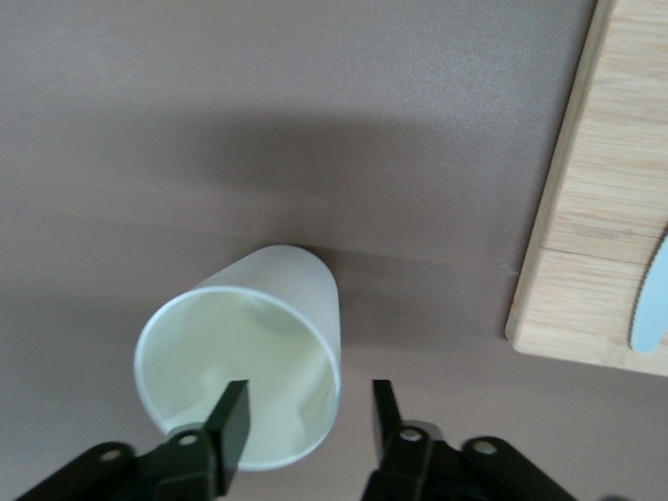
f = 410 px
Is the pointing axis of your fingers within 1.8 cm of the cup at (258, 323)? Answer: No.
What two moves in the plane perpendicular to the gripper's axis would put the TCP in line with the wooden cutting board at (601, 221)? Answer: In the gripper's own frame, pointing the fingers straight at the wooden cutting board at (601, 221) calls for a shift of 12.6 cm right and 7.1 cm up.
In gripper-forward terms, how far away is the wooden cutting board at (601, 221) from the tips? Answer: The axial distance from the jaws to the wooden cutting board at (601, 221) is 1.7 cm.
